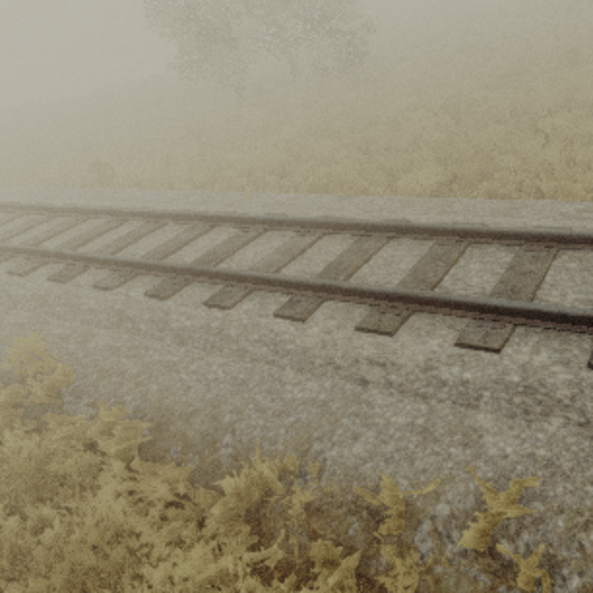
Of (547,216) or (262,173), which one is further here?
(262,173)

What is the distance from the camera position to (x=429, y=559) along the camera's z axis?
434 cm

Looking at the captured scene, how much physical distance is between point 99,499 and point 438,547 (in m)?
2.77

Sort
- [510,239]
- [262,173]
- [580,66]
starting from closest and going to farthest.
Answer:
[510,239], [262,173], [580,66]

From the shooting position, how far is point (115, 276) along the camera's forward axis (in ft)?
29.5

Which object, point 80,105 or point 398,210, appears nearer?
point 398,210

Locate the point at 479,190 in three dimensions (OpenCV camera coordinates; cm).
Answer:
(299, -173, 965)

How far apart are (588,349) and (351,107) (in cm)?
1187

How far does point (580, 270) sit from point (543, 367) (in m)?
1.67

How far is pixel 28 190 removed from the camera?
16016mm

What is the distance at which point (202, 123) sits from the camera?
20.7 metres

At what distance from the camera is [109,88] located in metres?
33.6

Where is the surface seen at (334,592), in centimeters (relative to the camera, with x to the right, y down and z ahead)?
(28, 191, 437)

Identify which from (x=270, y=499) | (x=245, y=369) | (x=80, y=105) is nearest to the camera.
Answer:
(x=270, y=499)

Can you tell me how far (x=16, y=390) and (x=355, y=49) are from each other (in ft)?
54.3

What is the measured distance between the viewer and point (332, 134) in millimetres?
14810

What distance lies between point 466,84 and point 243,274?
35.2ft

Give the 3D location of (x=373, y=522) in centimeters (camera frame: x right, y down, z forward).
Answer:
(58, 159, 467)

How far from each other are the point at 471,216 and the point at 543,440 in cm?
440

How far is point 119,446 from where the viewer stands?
19.4ft

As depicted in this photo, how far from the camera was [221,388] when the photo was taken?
248 inches

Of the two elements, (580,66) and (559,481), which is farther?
(580,66)

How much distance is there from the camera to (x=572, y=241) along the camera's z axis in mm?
6480
